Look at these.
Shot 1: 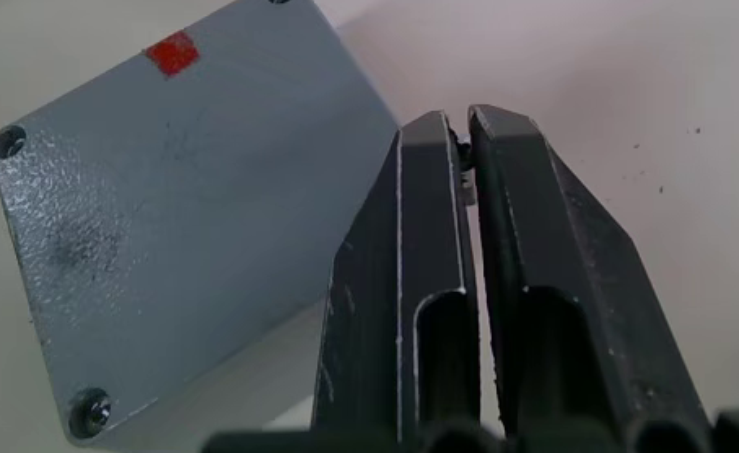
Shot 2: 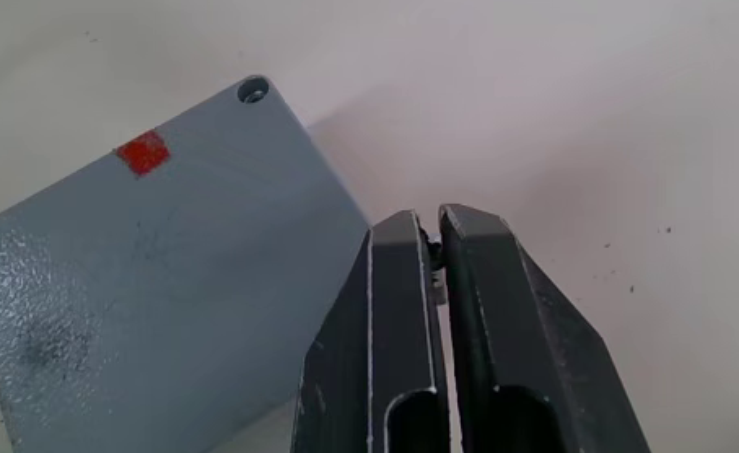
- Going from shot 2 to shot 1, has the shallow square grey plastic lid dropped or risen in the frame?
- Risen.
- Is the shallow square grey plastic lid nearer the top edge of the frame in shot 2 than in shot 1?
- No.
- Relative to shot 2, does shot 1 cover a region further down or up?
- Down.
